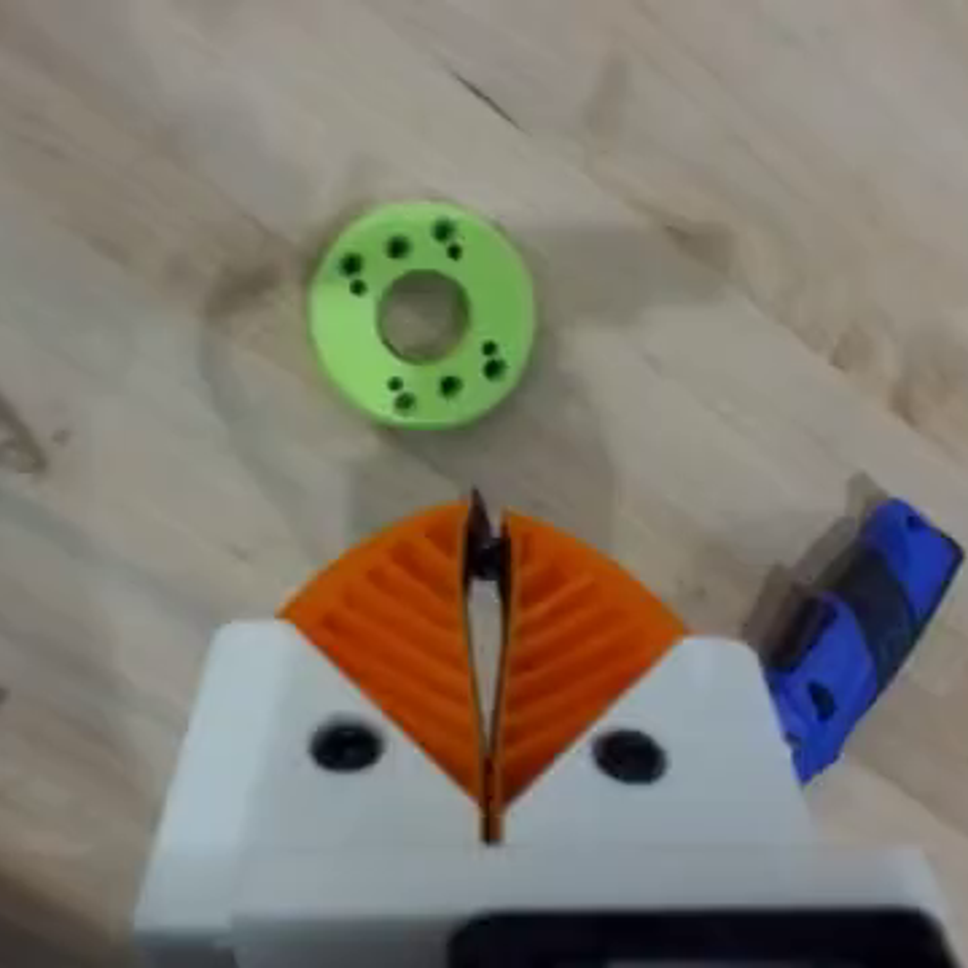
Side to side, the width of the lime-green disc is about ninety millimetres.
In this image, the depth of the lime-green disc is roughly four hundred nine millimetres.
